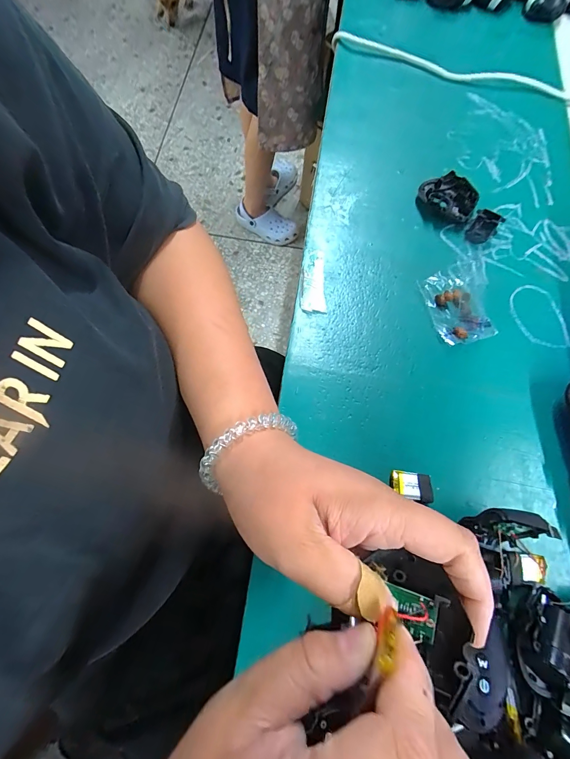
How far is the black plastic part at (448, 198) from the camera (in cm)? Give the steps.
Opposite edges: (421, 184), (473, 215)
Actual size ≈ 6.5 cm
Size in the image = √((473 - 421)² + (215 - 184)²) = 61 px
Focal length ≈ 330 px
Distance from the camera = focal length × actual size / size in the image = 330 × 6.5 / 61 = 35.2 cm
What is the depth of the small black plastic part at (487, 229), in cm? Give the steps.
Opposite edges: (493, 211), (471, 244)
Actual size ≈ 4.1 cm
Size in the image = √((493 - 471)² + (244 - 211)²) = 40 px
Distance from the camera = focal length × actual size / size in the image = 330 × 4.1 / 40 = 33.8 cm
